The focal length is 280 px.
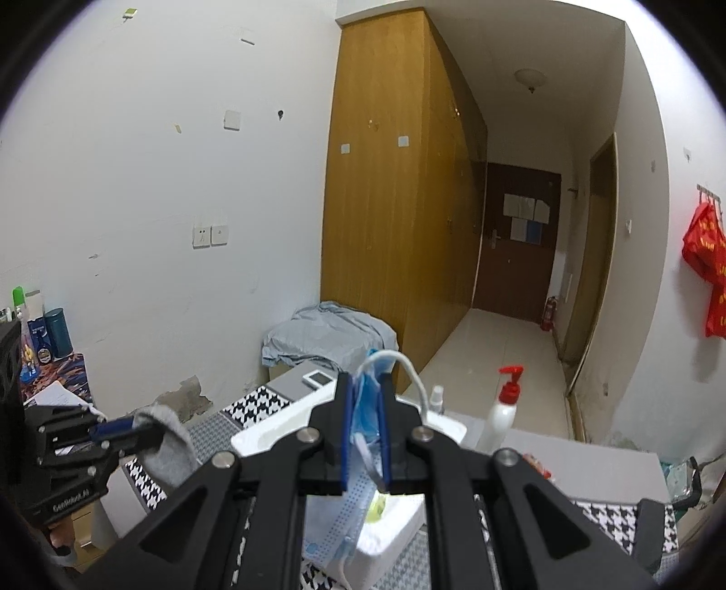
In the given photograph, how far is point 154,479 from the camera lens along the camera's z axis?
5.53 inches

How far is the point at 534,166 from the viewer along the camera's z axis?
280.4cm

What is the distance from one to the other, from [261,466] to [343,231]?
159.8 centimetres

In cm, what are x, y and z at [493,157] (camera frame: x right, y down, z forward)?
(177.0, -206.0, 306.9)

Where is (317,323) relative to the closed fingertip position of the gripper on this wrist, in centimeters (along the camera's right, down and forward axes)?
(-25.6, 4.5, 139.4)

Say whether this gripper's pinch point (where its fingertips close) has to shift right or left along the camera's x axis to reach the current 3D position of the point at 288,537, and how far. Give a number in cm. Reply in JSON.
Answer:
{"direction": "left", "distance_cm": 1.7}

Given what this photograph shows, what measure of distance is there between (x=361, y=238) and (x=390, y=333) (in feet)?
1.810

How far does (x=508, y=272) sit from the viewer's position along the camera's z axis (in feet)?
11.108

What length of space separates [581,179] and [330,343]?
10.245ft

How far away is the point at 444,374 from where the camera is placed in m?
2.088

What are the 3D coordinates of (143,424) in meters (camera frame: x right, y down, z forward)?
(-0.159, 0.083, 0.141)

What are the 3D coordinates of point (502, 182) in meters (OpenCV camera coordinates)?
(1.860, -1.690, 3.113)

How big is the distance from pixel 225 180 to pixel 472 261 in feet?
9.434

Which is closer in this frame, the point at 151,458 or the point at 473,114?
the point at 151,458

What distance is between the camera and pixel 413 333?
1710mm

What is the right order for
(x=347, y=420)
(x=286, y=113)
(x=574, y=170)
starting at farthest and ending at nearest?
(x=574, y=170) → (x=286, y=113) → (x=347, y=420)

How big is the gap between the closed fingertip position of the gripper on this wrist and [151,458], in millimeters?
178

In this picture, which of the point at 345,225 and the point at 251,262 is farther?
the point at 345,225

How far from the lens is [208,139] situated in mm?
860

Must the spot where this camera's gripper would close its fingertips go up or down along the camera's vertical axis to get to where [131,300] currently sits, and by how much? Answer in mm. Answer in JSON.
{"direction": "up", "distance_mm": 69}

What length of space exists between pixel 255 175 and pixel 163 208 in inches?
18.93

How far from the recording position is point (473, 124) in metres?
2.204

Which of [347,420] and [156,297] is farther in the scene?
[156,297]

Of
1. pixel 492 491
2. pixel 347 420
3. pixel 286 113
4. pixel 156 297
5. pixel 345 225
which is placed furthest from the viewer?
pixel 345 225

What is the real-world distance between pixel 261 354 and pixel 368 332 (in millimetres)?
599

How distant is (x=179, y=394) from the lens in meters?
1.020

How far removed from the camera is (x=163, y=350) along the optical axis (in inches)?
36.71
